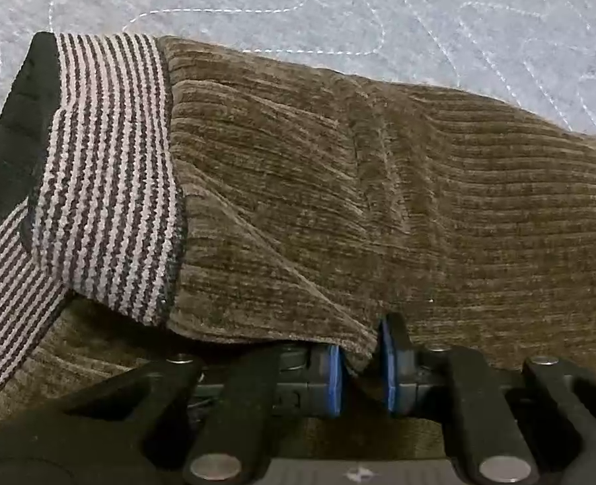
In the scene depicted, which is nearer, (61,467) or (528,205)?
(61,467)

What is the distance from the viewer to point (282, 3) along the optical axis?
0.28 metres

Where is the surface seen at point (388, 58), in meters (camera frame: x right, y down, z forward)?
(0.052, -0.107, 0.277)

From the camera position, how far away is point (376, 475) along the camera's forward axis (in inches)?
2.53

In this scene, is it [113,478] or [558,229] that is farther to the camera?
[558,229]

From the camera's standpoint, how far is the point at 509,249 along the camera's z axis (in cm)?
15.6

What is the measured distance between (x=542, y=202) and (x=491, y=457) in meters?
0.12

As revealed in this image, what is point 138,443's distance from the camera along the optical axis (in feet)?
0.23

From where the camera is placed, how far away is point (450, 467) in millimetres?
64

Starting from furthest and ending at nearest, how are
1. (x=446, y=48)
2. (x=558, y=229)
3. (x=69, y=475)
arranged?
(x=446, y=48), (x=558, y=229), (x=69, y=475)

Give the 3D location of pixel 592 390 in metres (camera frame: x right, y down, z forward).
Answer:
(0.055, 0.029, 0.081)

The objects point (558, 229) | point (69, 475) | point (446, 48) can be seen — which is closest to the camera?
point (69, 475)

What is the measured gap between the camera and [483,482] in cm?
6.0

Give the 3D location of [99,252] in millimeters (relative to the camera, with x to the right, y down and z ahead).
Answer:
(-46, 3, 110)

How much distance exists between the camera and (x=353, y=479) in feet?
0.21

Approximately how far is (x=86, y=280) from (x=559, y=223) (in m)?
0.15

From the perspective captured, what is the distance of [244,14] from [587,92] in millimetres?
251

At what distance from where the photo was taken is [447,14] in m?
0.31

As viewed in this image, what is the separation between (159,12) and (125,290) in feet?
0.66

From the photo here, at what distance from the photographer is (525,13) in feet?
1.10

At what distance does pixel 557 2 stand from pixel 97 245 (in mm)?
420
